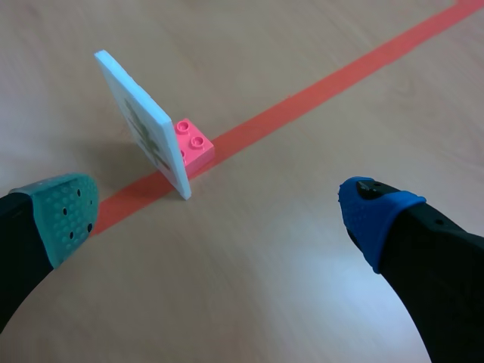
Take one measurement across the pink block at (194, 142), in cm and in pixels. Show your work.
Real span ≈ 3.5 cm
Opposite edges: (188, 119), (201, 166)
Span in the image = sqrt((201 - 188)^2 + (166 - 119)^2) = 49 px
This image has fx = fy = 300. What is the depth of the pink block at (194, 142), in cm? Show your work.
Distance = focal length * real span / span in the image = 300 * 3.5 / 49 = 21.4 cm
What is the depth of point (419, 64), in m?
0.285
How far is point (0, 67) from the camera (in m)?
0.247
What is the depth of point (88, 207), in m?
0.113
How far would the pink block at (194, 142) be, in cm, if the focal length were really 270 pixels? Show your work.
Distance = focal length * real span / span in the image = 270 * 3.5 / 49 = 19.3 cm
